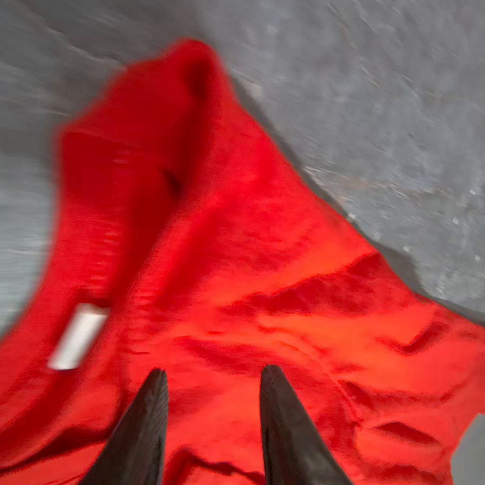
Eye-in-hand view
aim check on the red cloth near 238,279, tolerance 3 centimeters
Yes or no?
yes

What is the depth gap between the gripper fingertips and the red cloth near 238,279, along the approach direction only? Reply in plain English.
Along the tool axis, the red cloth near 238,279 sits beyond the tool tip by 0.059 meters.

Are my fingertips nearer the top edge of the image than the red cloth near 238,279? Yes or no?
No.

